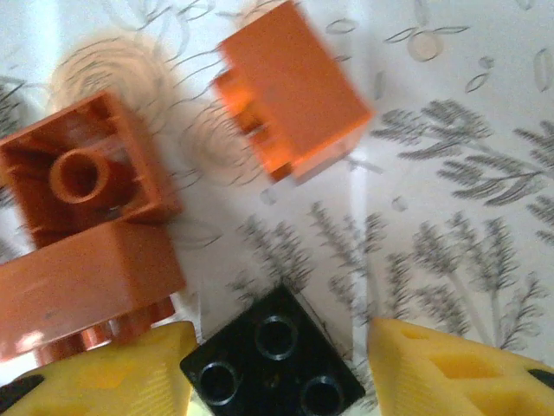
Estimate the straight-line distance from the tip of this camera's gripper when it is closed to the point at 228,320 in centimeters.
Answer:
1.6

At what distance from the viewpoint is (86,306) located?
0.220 feet

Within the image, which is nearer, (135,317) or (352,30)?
(135,317)

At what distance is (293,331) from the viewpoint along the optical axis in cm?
7.8

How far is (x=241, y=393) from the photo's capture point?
0.077 metres

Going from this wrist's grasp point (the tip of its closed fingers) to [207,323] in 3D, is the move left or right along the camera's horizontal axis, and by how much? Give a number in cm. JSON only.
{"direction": "left", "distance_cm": 2.2}

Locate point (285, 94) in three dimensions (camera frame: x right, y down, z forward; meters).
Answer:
(0.001, -0.023, 0.069)

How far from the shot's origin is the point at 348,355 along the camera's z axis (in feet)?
0.309

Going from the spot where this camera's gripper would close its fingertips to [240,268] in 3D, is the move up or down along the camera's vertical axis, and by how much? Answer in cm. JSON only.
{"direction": "up", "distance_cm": 1.8}

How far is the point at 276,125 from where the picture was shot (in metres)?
0.069

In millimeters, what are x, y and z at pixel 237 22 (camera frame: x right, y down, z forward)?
(-13, -58, 105)

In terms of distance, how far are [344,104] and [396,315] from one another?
0.199 feet

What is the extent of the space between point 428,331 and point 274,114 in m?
0.062

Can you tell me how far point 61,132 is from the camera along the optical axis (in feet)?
0.295

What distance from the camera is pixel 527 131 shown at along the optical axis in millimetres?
97

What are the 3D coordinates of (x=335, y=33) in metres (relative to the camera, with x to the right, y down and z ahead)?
(0.017, -0.053, 0.103)

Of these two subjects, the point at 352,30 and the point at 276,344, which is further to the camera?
the point at 352,30

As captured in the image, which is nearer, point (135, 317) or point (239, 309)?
point (135, 317)

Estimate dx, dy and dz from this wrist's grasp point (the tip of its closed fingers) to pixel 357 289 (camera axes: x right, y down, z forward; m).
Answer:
(0.021, -0.012, 0.003)

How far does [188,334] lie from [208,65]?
0.257ft

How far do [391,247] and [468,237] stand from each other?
0.022 meters

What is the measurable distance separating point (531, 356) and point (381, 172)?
65mm

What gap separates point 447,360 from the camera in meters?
0.071

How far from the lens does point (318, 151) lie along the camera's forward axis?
70mm
